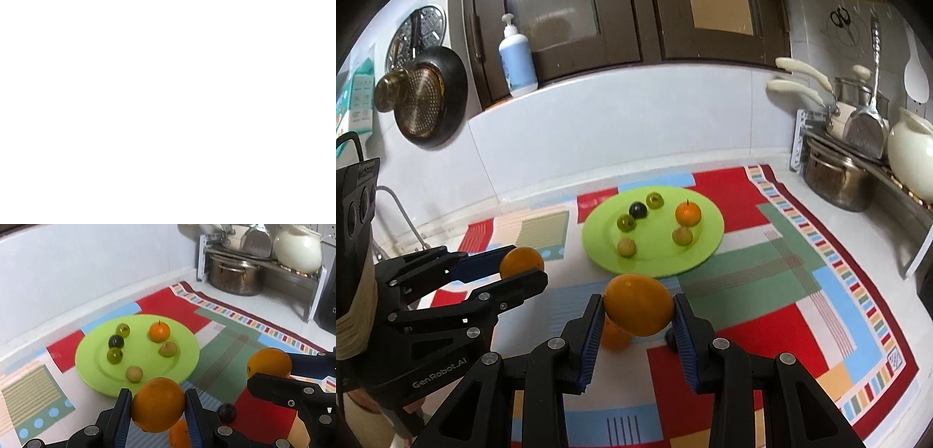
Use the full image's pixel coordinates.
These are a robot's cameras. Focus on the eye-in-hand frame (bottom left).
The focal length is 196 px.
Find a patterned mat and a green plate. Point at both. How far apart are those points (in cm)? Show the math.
Patterned mat: pixel (33, 409), depth ≈ 25.9 cm
Green plate: pixel (96, 357), depth ≈ 34.2 cm
Gap in the image plane ≈ 12.2 cm
Depth gap = 34.2 − 25.9 = 8.3 cm
Distance = √(gap in the image plane² + depth gap²) = √(12.2² + 8.3²) = 14.8 cm
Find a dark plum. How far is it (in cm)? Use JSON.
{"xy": [226, 412], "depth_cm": 23.5}
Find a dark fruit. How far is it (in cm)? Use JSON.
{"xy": [116, 340], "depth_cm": 35.1}
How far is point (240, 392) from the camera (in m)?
0.285
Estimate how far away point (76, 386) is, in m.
0.300
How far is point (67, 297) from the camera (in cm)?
36.8
